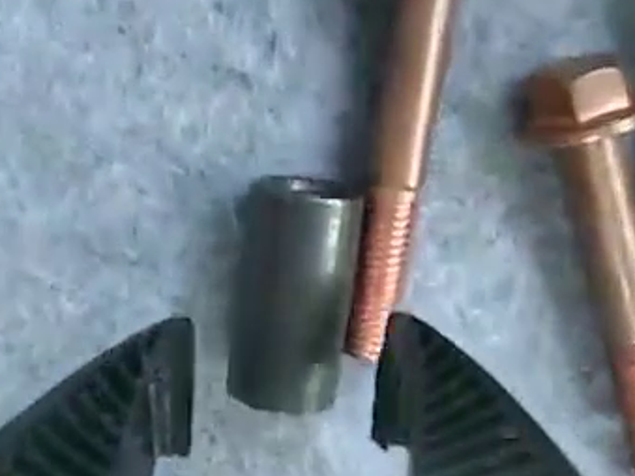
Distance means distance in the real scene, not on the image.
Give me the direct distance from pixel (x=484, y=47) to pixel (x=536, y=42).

I get 0.9 centimetres.

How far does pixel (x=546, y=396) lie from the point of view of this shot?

It's roughly 15.4 centimetres from the lens.

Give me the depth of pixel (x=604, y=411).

The depth is 15.5 centimetres.

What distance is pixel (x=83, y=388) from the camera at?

Looks like 10.8 centimetres.

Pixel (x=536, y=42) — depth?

That's 14.1 centimetres.

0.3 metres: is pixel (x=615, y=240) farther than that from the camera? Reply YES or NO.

NO

